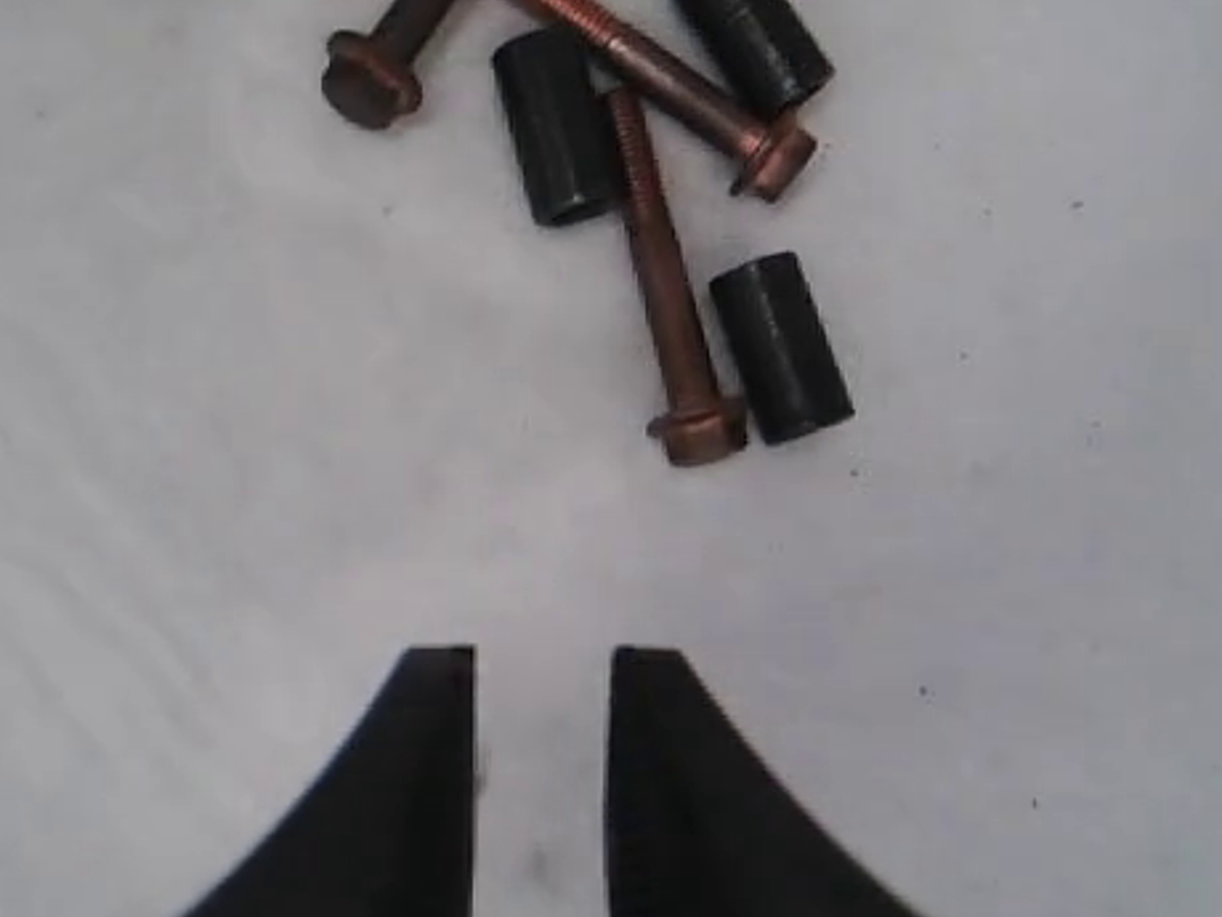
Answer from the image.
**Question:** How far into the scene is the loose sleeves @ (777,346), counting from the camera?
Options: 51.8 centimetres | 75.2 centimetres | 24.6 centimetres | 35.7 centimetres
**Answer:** 24.6 centimetres

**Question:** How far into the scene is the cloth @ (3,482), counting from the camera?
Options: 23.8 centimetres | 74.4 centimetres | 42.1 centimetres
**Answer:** 23.8 centimetres

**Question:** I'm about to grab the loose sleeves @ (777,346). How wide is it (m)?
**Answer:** 0.018 metres

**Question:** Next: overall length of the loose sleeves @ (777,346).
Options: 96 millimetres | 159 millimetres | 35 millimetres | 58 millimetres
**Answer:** 35 millimetres

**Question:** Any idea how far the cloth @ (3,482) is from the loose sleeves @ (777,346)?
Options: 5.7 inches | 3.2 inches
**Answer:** 5.7 inches

